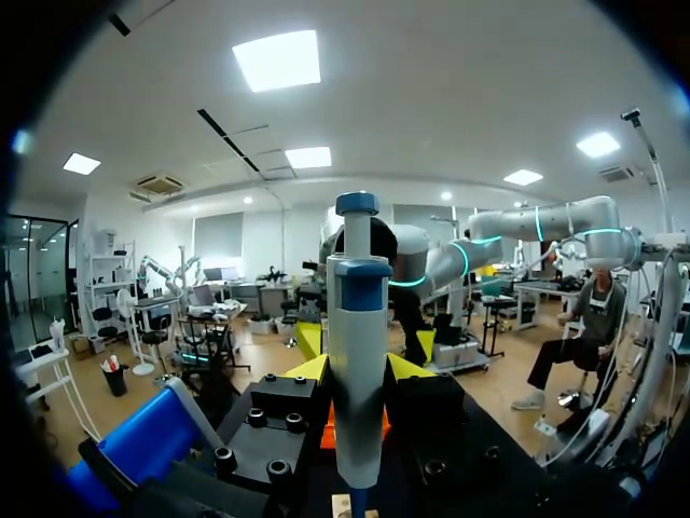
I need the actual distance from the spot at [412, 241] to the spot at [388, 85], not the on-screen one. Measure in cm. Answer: Around 187.7 cm.
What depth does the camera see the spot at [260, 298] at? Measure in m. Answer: Around 3.971 m.
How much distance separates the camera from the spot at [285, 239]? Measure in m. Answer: Around 5.232 m.
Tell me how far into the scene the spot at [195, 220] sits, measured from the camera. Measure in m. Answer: Around 5.144 m.
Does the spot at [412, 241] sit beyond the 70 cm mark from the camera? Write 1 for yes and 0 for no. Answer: 0
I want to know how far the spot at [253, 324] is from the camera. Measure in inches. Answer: Around 137.4 in.
